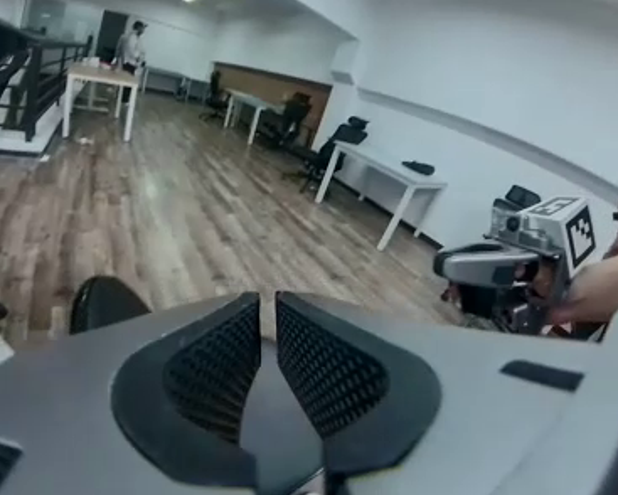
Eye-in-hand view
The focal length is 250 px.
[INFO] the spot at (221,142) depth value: 3.60 m
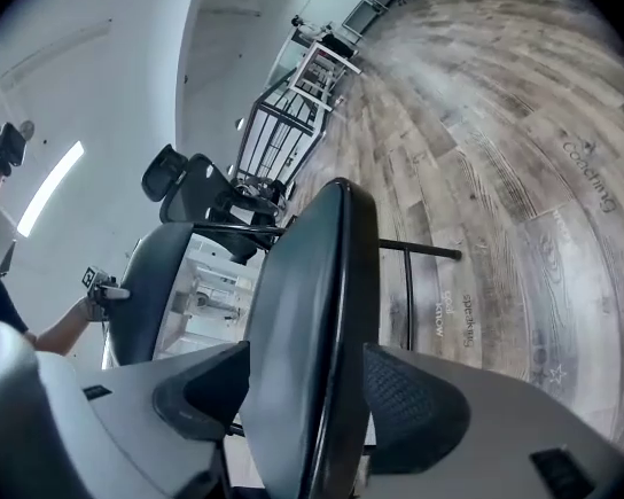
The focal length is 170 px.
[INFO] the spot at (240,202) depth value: 1.14 m
